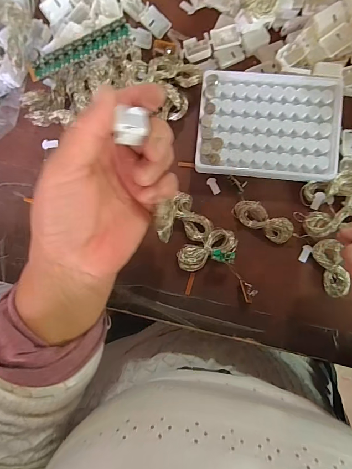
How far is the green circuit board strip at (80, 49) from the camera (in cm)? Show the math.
Edge pixels: (32, 72), (128, 25)
Real size ≈ 10.1 cm
Size in the image = √((128 − 32)² + (72 − 25)²) = 107 px
Focal length ≈ 310 px
Depth = focal length × real size ÷ size in the image = 310 × 10.1 ÷ 107 = 29.3 cm
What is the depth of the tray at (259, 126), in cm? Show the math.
Edge pixels: (197, 126), (341, 126)
Real size ≈ 13.5 cm
Size in the image = 341 − 197 = 144 px
Depth = focal length × real size ÷ size in the image = 310 × 13.5 ÷ 144 = 29.1 cm
